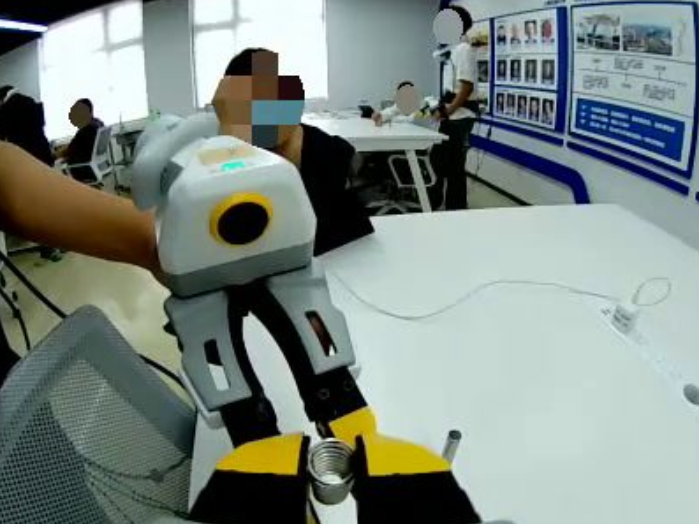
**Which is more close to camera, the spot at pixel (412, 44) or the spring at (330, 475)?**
The spring at (330, 475) is closer to the camera.

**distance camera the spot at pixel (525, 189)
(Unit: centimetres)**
Maybe 316.1 centimetres.

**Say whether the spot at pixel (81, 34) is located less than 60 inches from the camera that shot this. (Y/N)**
N.

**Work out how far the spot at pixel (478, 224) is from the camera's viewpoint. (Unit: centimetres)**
82.6 centimetres or so.

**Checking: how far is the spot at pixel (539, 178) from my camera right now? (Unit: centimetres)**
It's roughly 292.4 centimetres from the lens.

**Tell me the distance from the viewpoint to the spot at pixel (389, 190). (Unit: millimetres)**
About 2659 millimetres from the camera.

